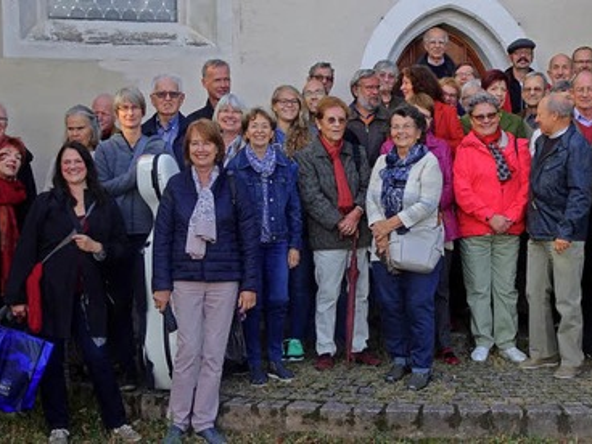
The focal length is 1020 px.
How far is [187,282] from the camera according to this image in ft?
18.2

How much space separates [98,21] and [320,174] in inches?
102

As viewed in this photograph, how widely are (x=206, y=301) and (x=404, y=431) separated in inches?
52.1

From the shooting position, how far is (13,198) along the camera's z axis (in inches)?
237

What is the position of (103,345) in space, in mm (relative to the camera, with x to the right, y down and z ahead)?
(-1063, 682, 5731)

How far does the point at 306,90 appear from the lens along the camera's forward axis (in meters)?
7.36

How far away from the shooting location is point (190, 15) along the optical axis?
26.8 ft

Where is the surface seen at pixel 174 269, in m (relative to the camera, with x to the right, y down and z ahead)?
(-0.65, 0.26, 5.55)

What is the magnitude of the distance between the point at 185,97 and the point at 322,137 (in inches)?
75.6

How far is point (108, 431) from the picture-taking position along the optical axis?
5.83 metres

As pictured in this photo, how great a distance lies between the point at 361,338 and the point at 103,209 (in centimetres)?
199

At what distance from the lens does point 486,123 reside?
6.51 m

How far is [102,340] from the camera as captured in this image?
18.7ft

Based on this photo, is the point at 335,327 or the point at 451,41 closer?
the point at 335,327

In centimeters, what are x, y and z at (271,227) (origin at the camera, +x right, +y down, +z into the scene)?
(-15, 3, 624)

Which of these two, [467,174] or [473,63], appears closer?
[467,174]

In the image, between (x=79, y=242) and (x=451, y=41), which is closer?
(x=79, y=242)

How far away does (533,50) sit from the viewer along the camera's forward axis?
8847 millimetres

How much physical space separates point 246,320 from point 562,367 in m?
2.05

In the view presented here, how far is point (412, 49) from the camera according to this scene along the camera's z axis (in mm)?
9163

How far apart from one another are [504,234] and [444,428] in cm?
157

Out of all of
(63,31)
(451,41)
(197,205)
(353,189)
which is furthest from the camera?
(451,41)

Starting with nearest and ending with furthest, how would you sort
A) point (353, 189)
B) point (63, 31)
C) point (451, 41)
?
point (353, 189), point (63, 31), point (451, 41)
